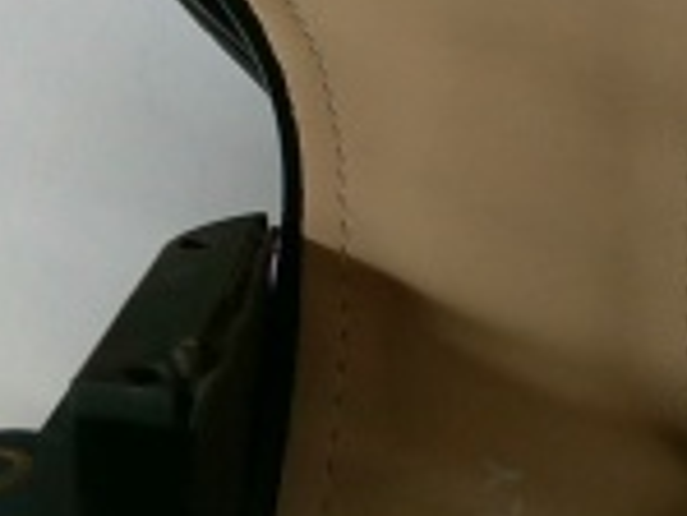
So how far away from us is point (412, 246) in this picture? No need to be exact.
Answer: about 9 centimeters
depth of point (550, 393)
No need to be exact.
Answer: about 8 centimeters
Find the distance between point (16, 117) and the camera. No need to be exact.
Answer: about 16 centimeters
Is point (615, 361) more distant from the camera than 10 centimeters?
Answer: no
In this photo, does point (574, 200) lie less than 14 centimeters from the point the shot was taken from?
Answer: yes
